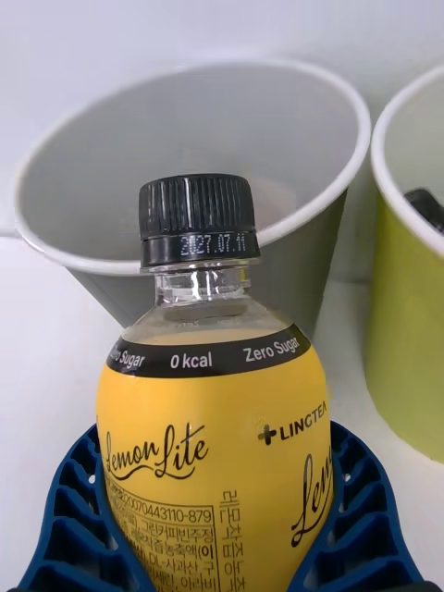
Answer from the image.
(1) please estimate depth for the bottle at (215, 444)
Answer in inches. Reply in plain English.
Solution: Close to 3.0 inches.
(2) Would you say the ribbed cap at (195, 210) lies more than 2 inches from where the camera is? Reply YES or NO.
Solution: YES.
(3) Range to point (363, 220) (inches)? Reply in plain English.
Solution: Approximately 13.2 inches.
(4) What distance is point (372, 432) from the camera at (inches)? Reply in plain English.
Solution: Around 12.2 inches.
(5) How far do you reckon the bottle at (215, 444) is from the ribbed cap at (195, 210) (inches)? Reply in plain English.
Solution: Roughly 2.2 inches.
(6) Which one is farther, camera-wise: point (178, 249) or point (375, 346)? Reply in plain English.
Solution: Point (375, 346), I'd say.
